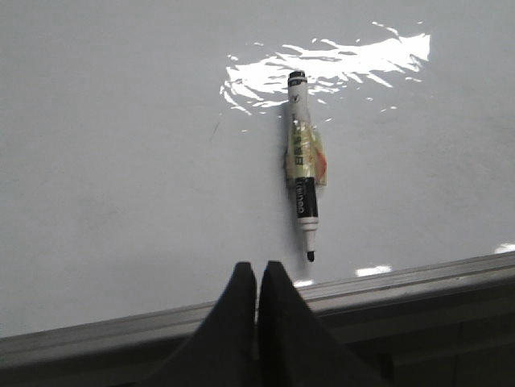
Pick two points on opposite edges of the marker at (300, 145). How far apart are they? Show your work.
Real size ~ 13.3 cm
Edges: (292, 73), (313, 259)
Size in the image = sqrt((313 - 292)**2 + (259 - 73)**2) = 187 px
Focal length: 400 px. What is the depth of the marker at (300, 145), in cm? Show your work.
Distance from the camera = focal length * real size / size in the image = 400 * 13.3 / 187 = 28.4 cm
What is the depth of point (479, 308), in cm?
32.4
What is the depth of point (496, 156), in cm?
31.3
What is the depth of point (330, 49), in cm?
32.7
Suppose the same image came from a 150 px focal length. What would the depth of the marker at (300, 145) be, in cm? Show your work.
Distance from the camera = focal length * real size / size in the image = 150 * 13.3 / 187 = 10.7 cm
